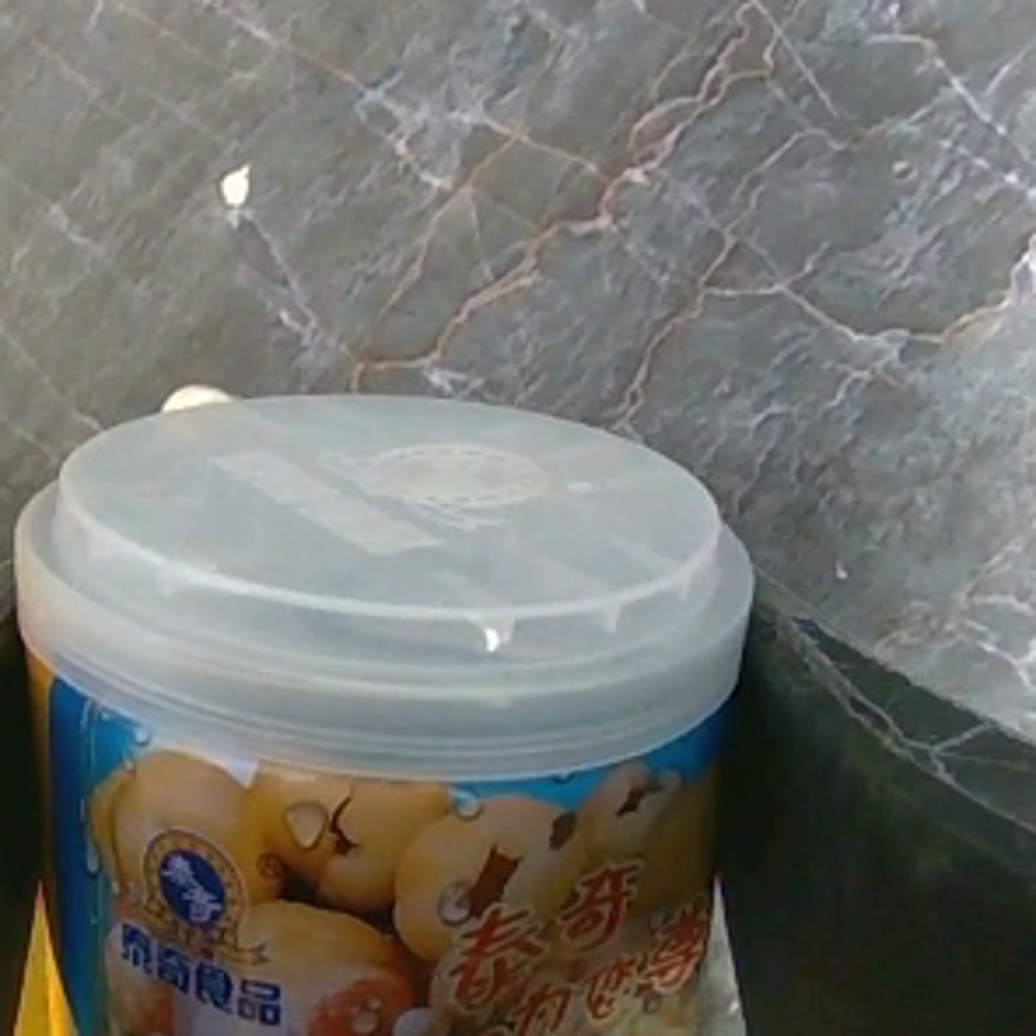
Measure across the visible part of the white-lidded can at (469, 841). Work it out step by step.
Physical span ≈ 5.5 cm
Edges: (57, 841), (712, 841)
Span in pixels = 712 - 57 = 655 px
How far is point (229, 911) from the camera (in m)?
0.10
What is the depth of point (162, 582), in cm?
10.4
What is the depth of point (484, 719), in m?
0.10
